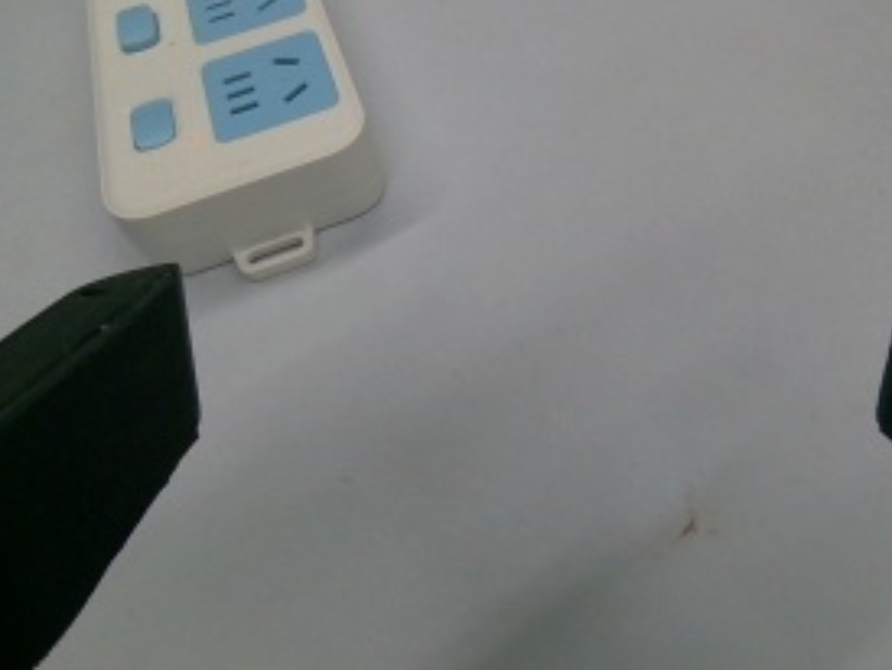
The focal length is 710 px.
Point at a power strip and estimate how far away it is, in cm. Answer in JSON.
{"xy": [239, 157], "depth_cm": 17.9}
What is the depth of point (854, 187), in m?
0.189
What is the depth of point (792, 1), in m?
0.230
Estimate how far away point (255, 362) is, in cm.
18.0
